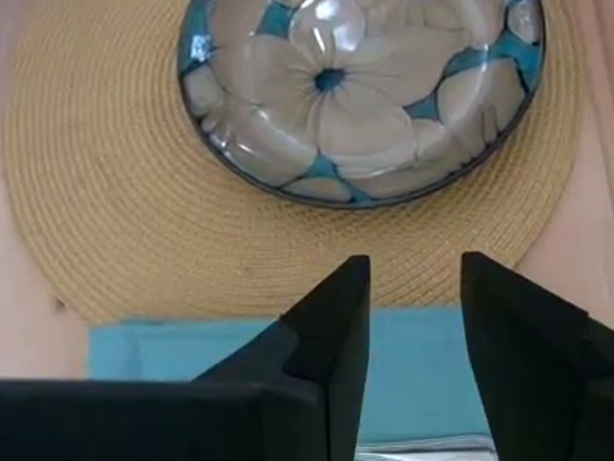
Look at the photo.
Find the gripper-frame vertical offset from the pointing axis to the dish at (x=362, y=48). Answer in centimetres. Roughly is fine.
up: 3 cm

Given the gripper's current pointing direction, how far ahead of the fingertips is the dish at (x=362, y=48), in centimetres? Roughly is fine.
23 cm

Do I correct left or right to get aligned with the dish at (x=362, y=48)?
left

